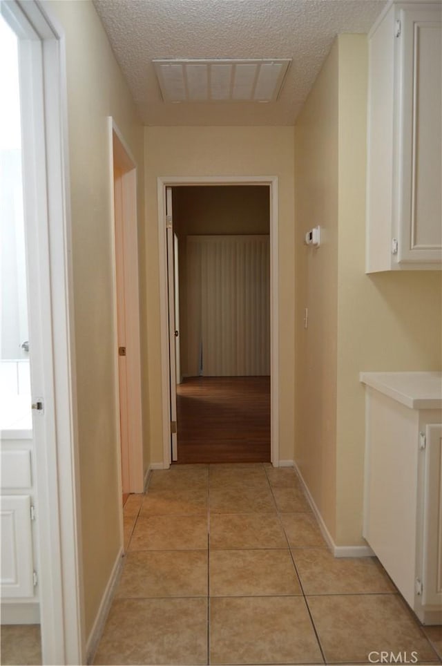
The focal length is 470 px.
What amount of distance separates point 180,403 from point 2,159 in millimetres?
3967

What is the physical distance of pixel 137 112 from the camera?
312cm

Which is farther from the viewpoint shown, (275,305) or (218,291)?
(218,291)

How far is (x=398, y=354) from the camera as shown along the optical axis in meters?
2.31

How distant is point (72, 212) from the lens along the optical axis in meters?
1.64

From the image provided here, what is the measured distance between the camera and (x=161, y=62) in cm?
243

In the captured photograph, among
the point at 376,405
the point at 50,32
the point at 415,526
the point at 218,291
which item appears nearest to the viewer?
the point at 50,32

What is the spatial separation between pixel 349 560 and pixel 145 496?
138 centimetres

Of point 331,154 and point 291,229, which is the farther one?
point 291,229

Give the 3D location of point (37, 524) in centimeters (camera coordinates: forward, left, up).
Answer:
(157, 61, -64)

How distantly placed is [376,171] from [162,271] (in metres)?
1.80

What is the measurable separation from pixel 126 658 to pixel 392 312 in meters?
1.85

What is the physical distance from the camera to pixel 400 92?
194 cm

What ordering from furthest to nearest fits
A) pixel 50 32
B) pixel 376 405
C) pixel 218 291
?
1. pixel 218 291
2. pixel 376 405
3. pixel 50 32

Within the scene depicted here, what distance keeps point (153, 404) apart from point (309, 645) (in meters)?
2.09

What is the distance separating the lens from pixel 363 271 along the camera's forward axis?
2289mm

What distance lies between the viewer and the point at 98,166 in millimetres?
2018

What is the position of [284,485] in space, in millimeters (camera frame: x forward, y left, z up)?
(3283, -441, -1062)

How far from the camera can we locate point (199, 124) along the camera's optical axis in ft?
11.1

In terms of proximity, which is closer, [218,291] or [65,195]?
[65,195]

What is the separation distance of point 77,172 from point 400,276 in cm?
154

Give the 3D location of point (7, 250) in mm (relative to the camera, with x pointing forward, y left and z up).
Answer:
(2195, 997, 385)

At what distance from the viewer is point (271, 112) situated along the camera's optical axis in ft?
10.4
